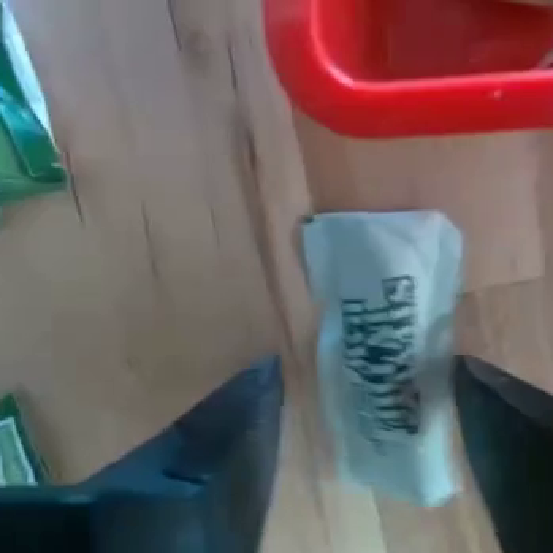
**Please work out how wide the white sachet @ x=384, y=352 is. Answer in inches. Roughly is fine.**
Roughly 1 in.

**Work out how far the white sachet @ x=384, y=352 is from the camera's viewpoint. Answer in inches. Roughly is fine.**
Roughly 4 in.

